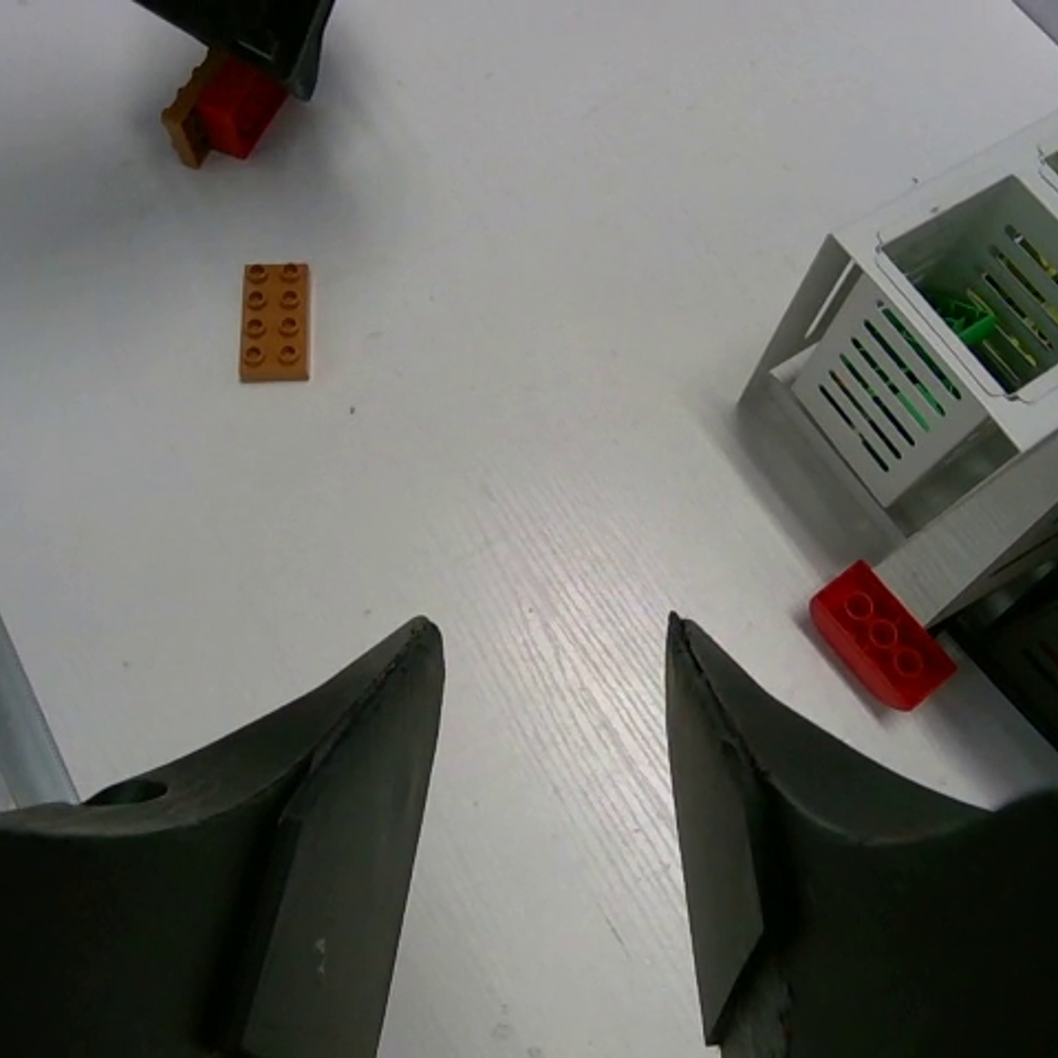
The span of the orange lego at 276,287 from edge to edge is 3.1 centimetres.
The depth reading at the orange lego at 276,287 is 42.9 centimetres.
